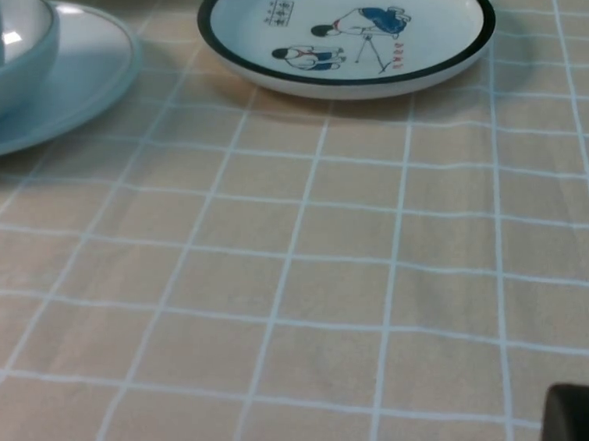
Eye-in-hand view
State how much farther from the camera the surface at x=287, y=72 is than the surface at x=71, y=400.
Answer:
0.172 metres
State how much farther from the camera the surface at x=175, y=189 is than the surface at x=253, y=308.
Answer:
0.065 metres
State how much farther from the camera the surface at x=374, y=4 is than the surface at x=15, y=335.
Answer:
0.212 metres
